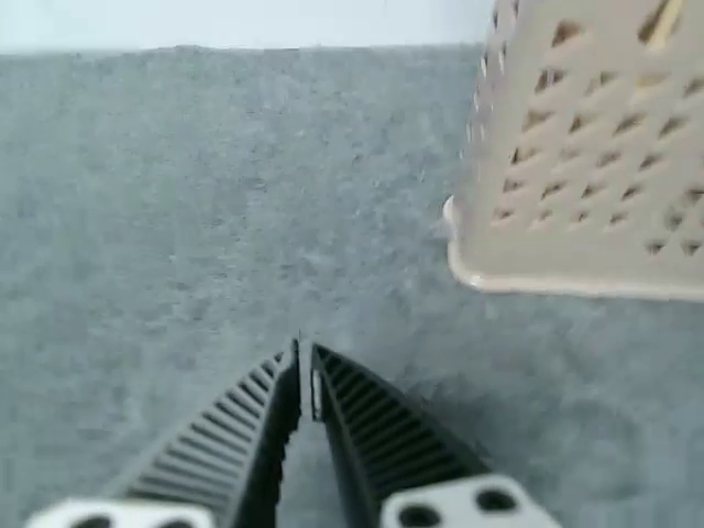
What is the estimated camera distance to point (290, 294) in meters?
0.218

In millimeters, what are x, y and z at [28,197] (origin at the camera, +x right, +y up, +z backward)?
(-170, 38, -262)

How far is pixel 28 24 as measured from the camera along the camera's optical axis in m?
0.384

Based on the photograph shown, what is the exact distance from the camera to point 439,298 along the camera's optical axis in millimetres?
212

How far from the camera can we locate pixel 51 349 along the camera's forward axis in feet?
0.676

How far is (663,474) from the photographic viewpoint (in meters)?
0.167

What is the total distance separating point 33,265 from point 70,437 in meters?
0.093

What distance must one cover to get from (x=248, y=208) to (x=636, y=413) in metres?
0.189

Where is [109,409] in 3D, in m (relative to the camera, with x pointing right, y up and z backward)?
(-0.092, -0.053, -0.189)

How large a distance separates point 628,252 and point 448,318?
86mm

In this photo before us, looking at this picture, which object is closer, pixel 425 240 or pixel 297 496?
pixel 297 496

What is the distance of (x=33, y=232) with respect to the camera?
24.6 centimetres

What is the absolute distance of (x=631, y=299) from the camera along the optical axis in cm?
20.7

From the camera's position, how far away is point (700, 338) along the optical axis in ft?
0.644

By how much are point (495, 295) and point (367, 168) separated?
100 mm

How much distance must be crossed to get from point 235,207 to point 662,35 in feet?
0.615

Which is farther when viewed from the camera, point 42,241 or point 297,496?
point 42,241

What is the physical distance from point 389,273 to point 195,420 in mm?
139

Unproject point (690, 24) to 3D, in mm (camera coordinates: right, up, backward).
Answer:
(99, 72, -144)

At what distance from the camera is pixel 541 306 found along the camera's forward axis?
0.679 feet

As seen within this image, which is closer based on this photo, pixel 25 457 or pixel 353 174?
pixel 25 457
